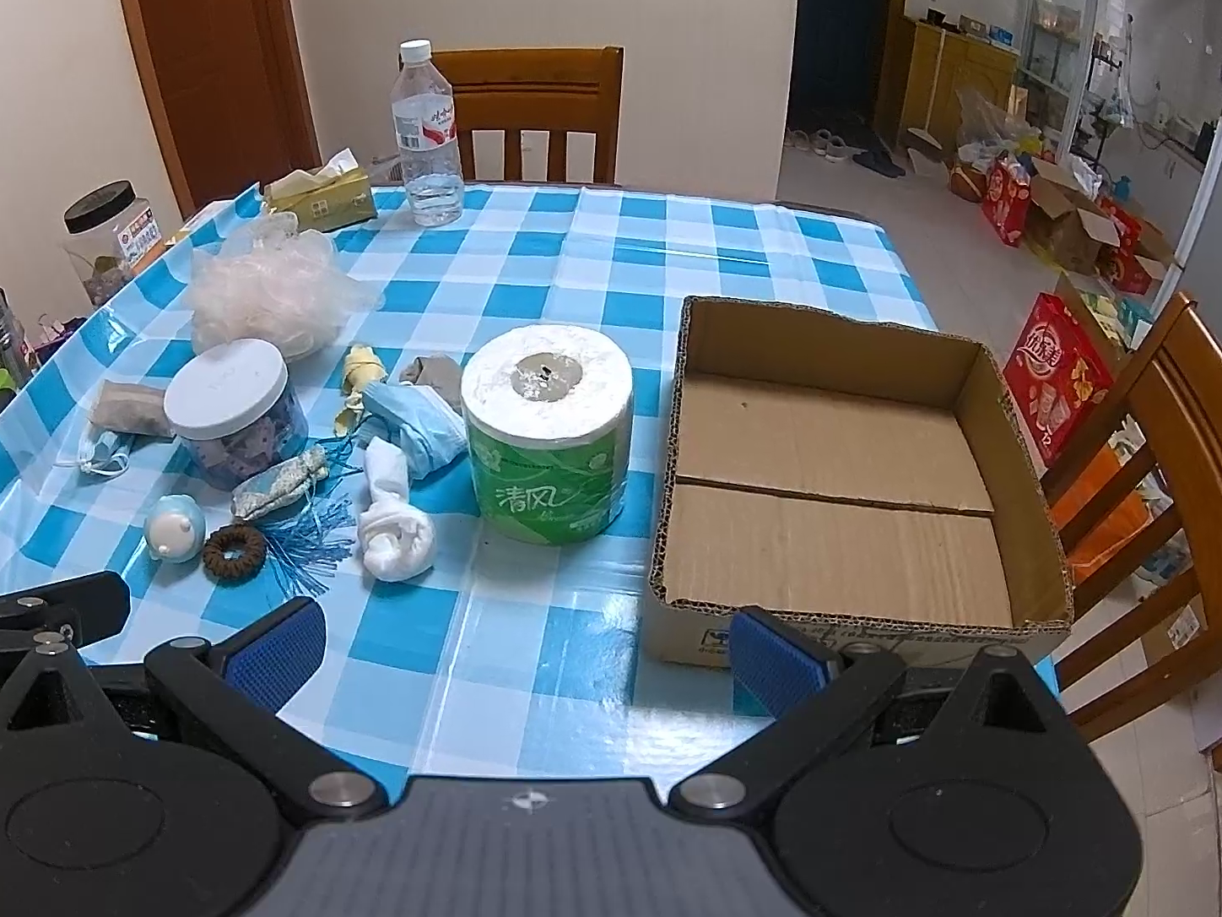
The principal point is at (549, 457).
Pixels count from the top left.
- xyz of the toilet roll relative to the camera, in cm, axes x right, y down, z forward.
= [0.8, -0.8, 32.0]
